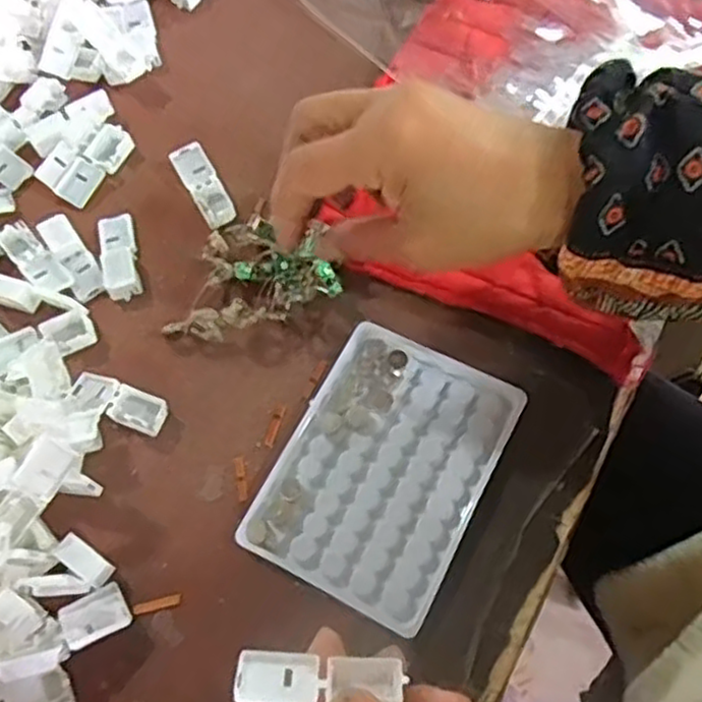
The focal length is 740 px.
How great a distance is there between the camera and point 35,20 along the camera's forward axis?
493 mm

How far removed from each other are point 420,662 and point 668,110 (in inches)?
9.60

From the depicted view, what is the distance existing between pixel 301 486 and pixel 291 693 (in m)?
0.12

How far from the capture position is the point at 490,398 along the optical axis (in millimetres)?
371

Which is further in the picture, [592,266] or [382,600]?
[382,600]

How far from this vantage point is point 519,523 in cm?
34.6

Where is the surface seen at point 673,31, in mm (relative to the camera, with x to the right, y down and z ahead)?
(195, -194, 450)

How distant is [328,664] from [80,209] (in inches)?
12.18

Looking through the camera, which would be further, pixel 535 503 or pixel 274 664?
pixel 535 503

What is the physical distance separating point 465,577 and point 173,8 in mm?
420

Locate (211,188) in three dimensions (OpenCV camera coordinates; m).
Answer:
(-0.082, -0.095, 0.434)

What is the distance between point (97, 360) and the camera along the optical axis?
15.65 inches

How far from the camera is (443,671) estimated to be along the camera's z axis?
0.32 metres

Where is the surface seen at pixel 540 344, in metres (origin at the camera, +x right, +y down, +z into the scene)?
(0.098, -0.003, 0.383)

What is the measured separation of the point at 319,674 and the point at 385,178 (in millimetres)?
181

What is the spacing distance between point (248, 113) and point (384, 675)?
1.139 feet

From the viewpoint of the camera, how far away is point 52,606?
337 mm

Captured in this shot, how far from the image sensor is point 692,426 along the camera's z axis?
0.51 metres

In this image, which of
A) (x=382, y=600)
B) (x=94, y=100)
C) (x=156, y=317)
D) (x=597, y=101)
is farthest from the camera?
(x=94, y=100)

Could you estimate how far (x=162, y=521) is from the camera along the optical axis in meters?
0.36

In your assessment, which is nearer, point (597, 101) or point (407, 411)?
point (597, 101)

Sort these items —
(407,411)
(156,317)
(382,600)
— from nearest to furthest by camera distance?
(382,600) < (407,411) < (156,317)

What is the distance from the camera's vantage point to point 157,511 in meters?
0.36
